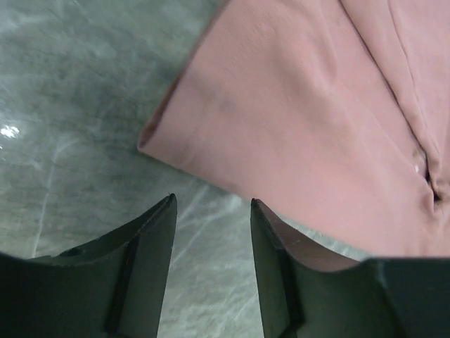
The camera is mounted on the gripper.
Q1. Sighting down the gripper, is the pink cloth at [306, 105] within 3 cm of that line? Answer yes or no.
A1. no

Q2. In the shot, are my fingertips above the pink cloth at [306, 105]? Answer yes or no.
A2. no

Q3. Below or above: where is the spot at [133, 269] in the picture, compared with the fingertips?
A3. below

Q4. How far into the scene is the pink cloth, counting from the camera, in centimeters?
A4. about 18.2 cm

